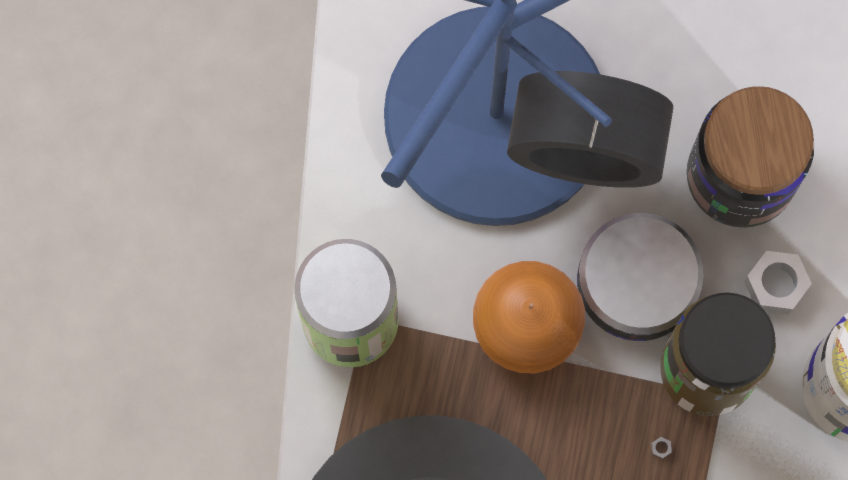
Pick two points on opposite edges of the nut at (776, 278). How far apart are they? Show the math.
Physical size ≈ 3.8 cm
Edge pixels: (756, 264), (801, 297)
Size in the image = √((801 − 756)² + (297 − 264)²) = 56 px
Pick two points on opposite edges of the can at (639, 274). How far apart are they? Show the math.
Physical size ≈ 8.7 cm
Edge pixels: (599, 325), (678, 226)
Size in the image = √((678 − 599)² + (325 − 226)²) = 127 px
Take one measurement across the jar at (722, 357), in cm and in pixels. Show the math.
Physical size ≈ 6.6 cm
Edge pixels: (677, 323), (757, 384)
Size in the image = √((757 − 677)² + (384 − 323)²) = 101 px
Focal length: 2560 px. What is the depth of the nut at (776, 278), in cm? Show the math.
Distance = focal length × physical size / size in the image = 2560 × 3.8 / 56 = 173.7 cm
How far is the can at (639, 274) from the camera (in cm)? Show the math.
Distance = focal length × physical size / size in the image = 2560 × 8.7 / 127 = 175.4 cm
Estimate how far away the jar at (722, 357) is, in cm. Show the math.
Distance = focal length × physical size / size in the image = 2560 × 6.6 / 101 = 167.3 cm
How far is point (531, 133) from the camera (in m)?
1.661
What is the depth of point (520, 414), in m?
1.761
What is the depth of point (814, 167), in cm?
180.0
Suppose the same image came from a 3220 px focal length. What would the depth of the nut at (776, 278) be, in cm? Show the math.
Distance = focal length × physical size / size in the image = 3220 × 3.8 / 56 = 218.5 cm
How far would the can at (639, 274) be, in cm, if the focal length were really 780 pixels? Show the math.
Distance = focal length × physical size / size in the image = 780 × 8.7 / 127 = 53.4 cm
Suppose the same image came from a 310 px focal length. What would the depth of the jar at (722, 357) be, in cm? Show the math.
Distance = focal length × physical size / size in the image = 310 × 6.6 / 101 = 20.3 cm
